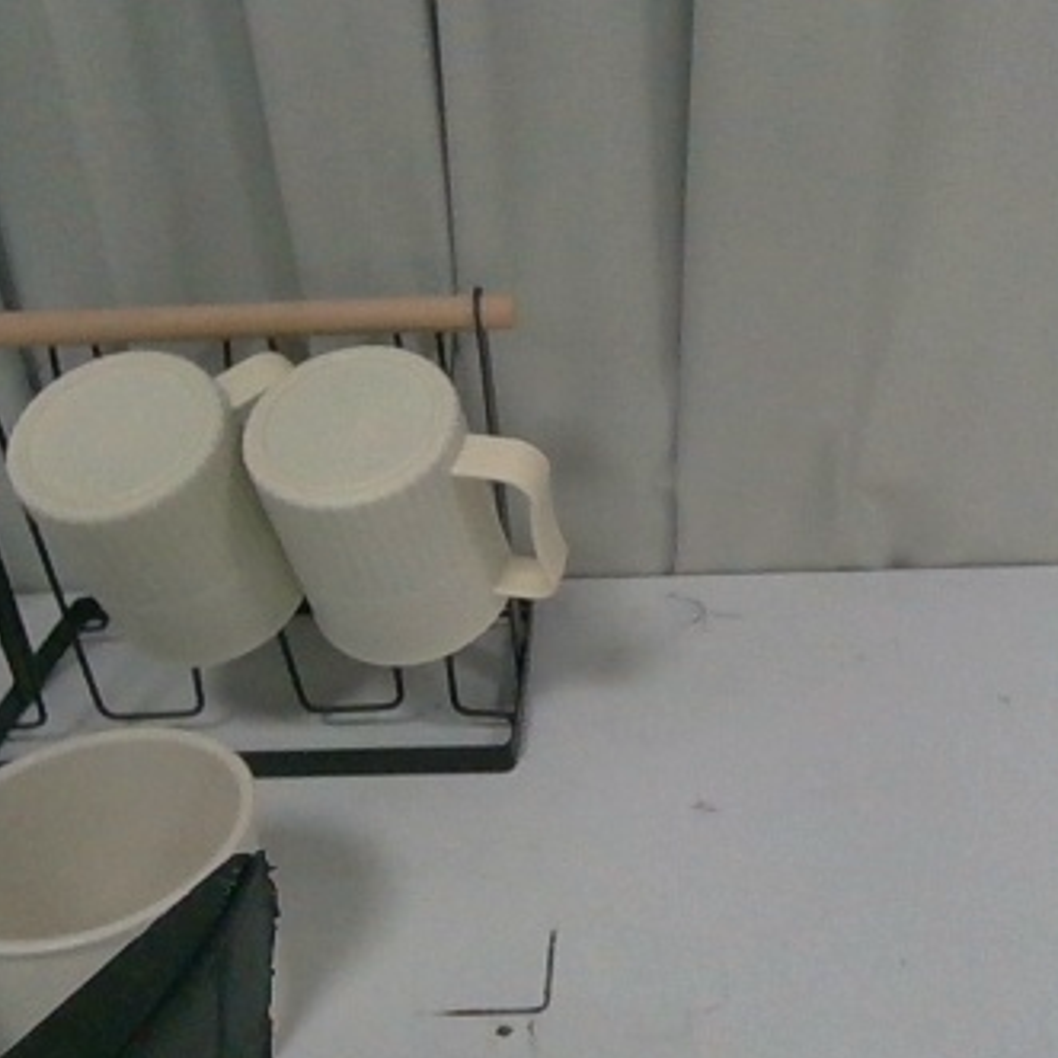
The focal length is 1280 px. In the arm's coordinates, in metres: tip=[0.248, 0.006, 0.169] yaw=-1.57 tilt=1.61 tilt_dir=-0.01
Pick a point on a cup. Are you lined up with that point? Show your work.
Cup: pixel (372, 471)
Spot straight below the gripper: below the image
Error right in the image ≈ -0.101 m
Error up in the image ≈ 0.314 m
Image right, in the arm's axes = (cos(yaw), sin(yaw)) = (cos(-1.57), sin(-1.57)) = (0.001, -1.000)
Image up, in the arm's axes = (-sin(yaw), cos(yaw)) = (1.000, 0.001)
Move = error right × image right + error up × image up = -0.101 × (0.001, -1.000) + 0.314 × (1.000, 0.001) = (0.314, 0.101) m
New position = tip + move = (0.248, 0.006) + (0.314, 0.101) = (0.562, 0.107) m
Distance to move = √(0.314² + 0.101²) = 0.330 m
Lined up (within 0.02 m)? 0.330 ≥ 0.02, so no
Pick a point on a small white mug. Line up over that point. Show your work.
Small white mug: pixel (123, 461)
Spot straight below the gripper: below the image
Error right in the image ≈ -0.185 m
Error up in the image ≈ 0.318 m
Image right, in the arm's axes = (cos(yaw), sin(yaw)) = (cos(-1.57), sin(-1.57)) = (0.001, -1.000)
Image up, in the arm's axes = (-sin(yaw), cos(yaw)) = (1.000, 0.001)
Move = error right × image right + error up × image up = -0.185 × (0.001, -1.000) + 0.318 × (1.000, 0.001) = (0.318, 0.185) m
New position = tip + move = (0.248, 0.006) + (0.318, 0.185) = (0.566, 0.191) m
Distance to move = √(0.318² + 0.185²) = 0.368 m
Lined up before moving (within 0.02 m)? 0.368 ≥ 0.02, so no
